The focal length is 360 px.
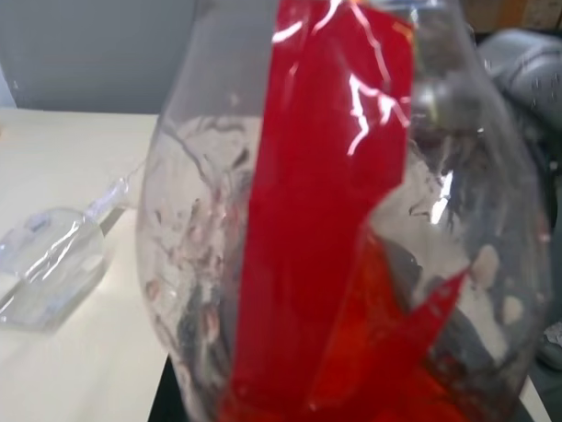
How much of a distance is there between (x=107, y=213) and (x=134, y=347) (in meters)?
0.19

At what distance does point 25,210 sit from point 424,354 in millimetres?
454

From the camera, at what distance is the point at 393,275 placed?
4.60 inches

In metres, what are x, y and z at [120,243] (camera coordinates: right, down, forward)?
(-0.157, 0.032, 0.355)

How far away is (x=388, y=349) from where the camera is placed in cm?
9.1

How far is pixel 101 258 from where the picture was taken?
1.098 ft

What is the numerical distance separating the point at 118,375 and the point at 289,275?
21.3 cm

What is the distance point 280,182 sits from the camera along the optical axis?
0.09m

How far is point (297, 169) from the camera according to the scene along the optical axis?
0.09m

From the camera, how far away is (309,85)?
9.9cm

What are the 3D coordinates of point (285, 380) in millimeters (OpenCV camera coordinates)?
(1, 38, 82)

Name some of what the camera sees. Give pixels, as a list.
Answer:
- wine glass [42, 283]

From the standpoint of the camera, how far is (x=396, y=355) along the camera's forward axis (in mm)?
92

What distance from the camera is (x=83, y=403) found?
0.22 metres

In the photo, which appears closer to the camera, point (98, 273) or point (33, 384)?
point (33, 384)

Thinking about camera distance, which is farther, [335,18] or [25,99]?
[25,99]

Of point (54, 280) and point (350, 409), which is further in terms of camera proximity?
point (54, 280)

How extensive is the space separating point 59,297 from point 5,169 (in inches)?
12.73
